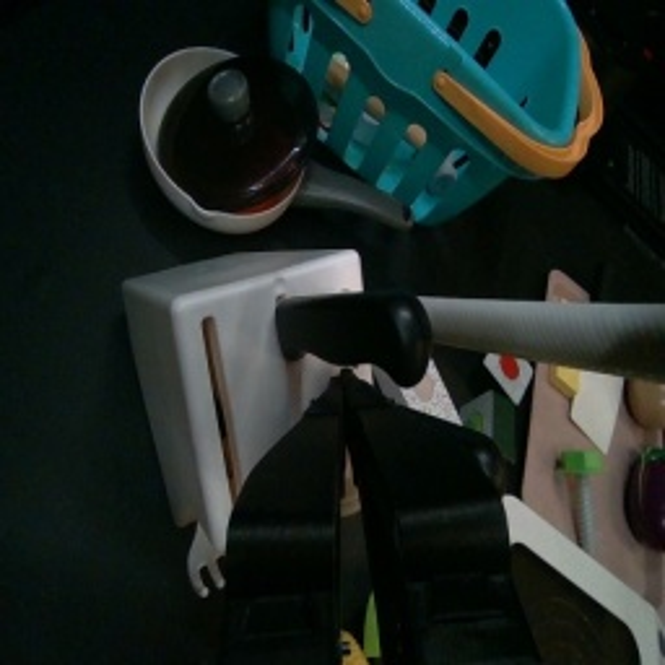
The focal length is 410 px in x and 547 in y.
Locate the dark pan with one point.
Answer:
(222, 131)

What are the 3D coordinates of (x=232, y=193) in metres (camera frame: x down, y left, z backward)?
(-0.067, 0.058, -0.253)

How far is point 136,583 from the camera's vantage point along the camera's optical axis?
0.21 metres

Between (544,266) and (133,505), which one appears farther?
(544,266)

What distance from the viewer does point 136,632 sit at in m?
0.20

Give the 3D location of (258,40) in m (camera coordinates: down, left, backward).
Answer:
(-0.201, 0.061, -0.364)

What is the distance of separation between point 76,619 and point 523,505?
291 mm

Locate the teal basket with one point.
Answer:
(494, 79)

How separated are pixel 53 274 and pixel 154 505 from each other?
12.0 centimetres

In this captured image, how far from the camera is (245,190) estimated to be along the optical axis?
25.4 centimetres

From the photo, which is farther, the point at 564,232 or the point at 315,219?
the point at 564,232

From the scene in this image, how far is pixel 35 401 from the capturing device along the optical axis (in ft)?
0.71

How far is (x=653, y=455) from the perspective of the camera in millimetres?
393

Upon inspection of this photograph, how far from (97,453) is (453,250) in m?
0.33

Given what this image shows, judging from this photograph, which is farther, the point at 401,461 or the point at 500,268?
the point at 500,268

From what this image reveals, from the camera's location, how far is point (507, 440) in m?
0.31

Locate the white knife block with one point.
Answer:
(222,364)

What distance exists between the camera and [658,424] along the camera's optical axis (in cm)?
41.6

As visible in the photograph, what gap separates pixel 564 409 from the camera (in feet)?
1.29

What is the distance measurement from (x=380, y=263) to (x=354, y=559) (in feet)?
0.60
